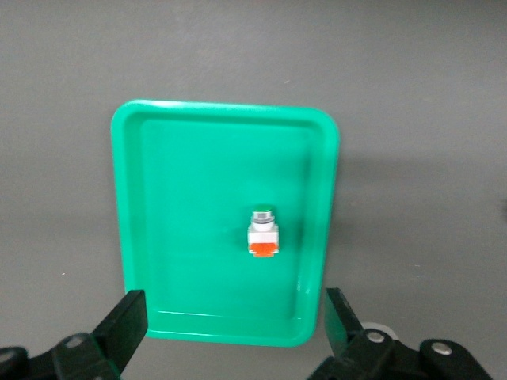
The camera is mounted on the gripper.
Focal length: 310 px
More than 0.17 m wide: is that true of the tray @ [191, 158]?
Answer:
yes
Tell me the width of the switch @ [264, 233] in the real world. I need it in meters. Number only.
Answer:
0.037
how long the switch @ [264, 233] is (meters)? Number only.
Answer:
0.060
